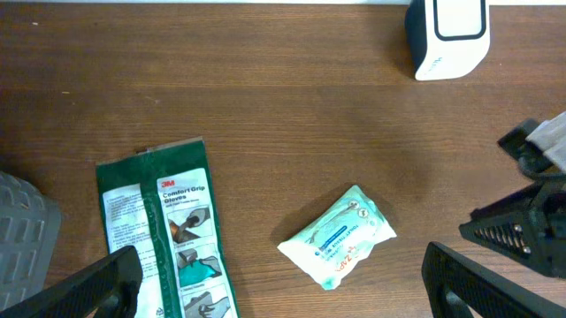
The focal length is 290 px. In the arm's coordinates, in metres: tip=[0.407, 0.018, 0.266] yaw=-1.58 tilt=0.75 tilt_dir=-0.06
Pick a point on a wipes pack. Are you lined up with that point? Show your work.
Wipes pack: pixel (334, 242)
Where the gripper would land, going straight down: (272, 249)
Offset right in the picture ≈ 0.072 m
Offset up in the picture ≈ 0.009 m
Picture right, in the arm's axes = (cos(yaw), sin(yaw)) = (cos(-1.58), sin(-1.58)) = (-0.009, -1.000)
Picture up, in the arm's axes = (-sin(yaw), cos(yaw)) = (1.000, -0.009)
Move = offset right * picture right + offset up * picture up = 0.072 * (-0.009, -1.000) + 0.009 * (1.000, -0.009) = (0.008, -0.072) m
Goal = tip + move = (0.407, 0.018) + (0.008, -0.072) = (0.415, -0.054) m
Distance to move = sqrt(0.008^2 + (-0.072)^2) = 0.072 m
Lined up (within 0.02 m)? 0.072 >= 0.02, so no
